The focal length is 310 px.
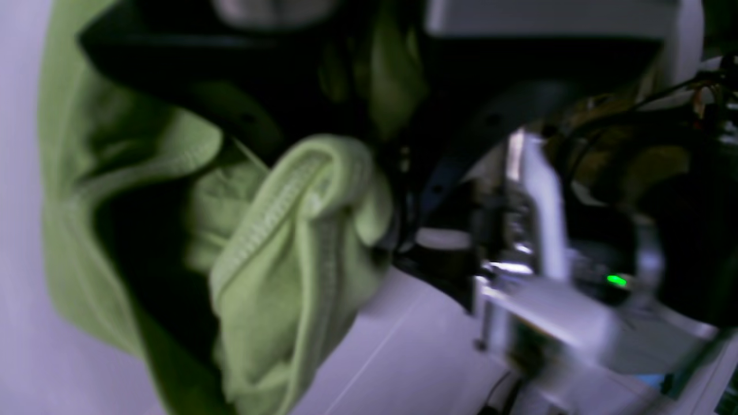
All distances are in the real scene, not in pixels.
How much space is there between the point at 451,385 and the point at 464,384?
0.123 ft

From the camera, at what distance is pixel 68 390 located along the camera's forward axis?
0.555 feet

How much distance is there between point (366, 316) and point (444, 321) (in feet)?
0.426

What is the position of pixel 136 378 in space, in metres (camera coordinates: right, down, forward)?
(-0.142, 0.105, 0.190)

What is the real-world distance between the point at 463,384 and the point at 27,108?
536 millimetres

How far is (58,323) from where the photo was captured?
158mm

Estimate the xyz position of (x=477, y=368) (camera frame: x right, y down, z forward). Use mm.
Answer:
(165, 243, 473)

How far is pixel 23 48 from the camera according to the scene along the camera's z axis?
4.86 inches

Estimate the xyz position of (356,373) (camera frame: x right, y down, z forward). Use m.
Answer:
(-0.013, 0.167, 0.313)

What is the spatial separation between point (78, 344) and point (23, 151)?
0.104m

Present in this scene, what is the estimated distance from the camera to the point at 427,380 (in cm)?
39.9

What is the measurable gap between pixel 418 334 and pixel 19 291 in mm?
326

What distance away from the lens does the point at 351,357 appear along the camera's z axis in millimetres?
302

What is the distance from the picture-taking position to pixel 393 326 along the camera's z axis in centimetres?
32.5

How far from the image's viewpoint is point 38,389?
0.159 meters

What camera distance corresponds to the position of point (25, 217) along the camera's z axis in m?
0.138

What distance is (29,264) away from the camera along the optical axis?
0.470ft

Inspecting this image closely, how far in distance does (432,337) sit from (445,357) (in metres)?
0.057
